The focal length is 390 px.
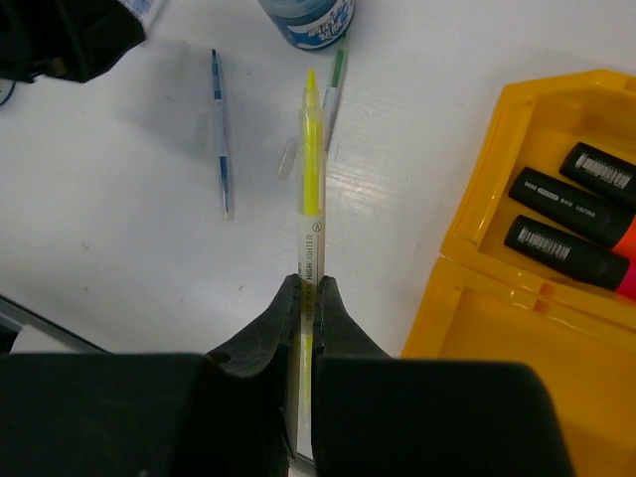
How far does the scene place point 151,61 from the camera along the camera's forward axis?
0.35m

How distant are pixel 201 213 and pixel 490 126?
0.24 metres

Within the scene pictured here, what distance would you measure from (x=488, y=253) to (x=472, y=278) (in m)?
0.06

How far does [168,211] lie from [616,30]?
0.37m

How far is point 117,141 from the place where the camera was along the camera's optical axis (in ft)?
1.17

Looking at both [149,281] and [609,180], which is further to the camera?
[149,281]

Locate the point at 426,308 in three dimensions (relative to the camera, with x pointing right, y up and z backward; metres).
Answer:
(0.067, -0.049, -0.259)

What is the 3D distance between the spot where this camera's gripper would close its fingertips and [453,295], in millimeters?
132

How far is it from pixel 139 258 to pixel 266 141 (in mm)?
158

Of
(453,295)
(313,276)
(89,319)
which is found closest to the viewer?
(313,276)

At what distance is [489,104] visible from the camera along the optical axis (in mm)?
281

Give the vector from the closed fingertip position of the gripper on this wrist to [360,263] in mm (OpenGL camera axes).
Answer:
(32, -3, -156)

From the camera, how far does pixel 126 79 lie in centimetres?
35.2

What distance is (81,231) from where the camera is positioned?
1.200 feet

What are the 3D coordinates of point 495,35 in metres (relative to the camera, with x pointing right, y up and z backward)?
(0.122, 0.145, -0.280)

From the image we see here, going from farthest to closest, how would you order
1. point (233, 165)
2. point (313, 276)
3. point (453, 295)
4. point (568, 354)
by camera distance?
point (233, 165)
point (568, 354)
point (453, 295)
point (313, 276)

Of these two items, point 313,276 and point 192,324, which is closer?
point 313,276

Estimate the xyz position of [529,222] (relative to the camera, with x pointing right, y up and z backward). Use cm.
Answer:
(13.8, 0.9, -26.5)

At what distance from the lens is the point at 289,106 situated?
1.038 feet

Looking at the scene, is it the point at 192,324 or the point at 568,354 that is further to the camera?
the point at 192,324

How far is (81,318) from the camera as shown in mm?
367

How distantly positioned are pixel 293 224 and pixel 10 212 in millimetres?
298

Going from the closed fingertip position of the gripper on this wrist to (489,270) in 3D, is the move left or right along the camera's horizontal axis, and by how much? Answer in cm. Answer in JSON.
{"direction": "right", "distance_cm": 10.0}

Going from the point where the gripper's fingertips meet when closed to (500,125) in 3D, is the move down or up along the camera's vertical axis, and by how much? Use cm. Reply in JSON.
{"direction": "up", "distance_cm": 9.0}

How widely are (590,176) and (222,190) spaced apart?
27.3cm

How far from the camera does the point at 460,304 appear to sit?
0.29 metres

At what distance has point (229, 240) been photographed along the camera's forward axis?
1.083ft
